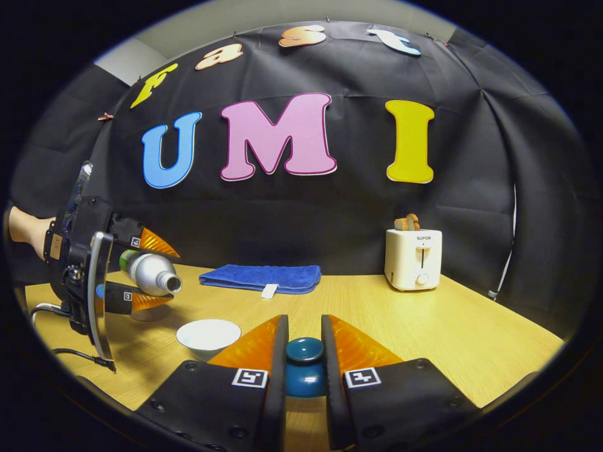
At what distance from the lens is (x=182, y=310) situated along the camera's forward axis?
0.35 m

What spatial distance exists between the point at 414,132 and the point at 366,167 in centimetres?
21.6

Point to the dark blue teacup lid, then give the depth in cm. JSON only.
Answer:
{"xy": [304, 365], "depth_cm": 8.4}

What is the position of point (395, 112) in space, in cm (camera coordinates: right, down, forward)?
(29.4, -40.9, 49.0)

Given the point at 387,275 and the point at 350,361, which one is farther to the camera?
the point at 387,275

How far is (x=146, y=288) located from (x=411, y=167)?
71.5 cm

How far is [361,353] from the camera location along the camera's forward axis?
0.262 ft

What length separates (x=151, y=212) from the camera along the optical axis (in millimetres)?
734

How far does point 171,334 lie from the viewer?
242 millimetres

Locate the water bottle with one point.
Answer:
[151,274]

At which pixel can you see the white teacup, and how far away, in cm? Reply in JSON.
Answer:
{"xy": [208, 334], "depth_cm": 20.9}

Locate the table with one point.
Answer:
(467, 333)

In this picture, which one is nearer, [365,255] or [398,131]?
[398,131]

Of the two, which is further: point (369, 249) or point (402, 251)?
point (369, 249)

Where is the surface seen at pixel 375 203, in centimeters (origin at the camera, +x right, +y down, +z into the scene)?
(23.4, -8.4, 60.5)

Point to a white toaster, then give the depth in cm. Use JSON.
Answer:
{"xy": [412, 258], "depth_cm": 42.5}

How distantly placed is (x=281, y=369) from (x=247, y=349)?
0.03m

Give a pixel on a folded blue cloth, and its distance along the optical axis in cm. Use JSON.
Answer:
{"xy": [262, 278], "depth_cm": 57.8}

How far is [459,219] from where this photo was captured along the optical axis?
51.4cm

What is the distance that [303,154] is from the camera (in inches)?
23.68

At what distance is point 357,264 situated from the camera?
661 millimetres

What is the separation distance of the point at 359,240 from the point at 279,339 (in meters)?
0.58

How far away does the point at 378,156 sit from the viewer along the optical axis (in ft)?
1.83
